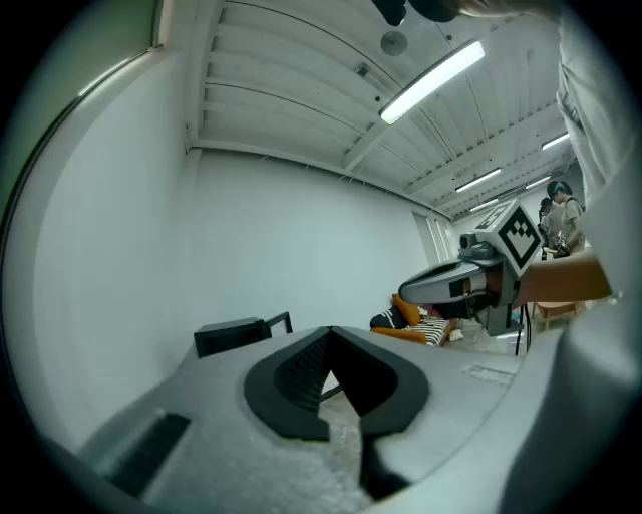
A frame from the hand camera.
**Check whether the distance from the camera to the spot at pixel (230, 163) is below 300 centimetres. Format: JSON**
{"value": true}

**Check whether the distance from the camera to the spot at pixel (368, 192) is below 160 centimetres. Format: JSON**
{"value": false}

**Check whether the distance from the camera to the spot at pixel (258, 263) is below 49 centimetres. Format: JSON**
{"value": false}

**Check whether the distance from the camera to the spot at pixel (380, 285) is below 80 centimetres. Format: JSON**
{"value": false}

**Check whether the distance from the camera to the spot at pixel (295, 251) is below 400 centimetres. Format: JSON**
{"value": true}

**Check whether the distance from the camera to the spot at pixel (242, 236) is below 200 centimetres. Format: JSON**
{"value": true}

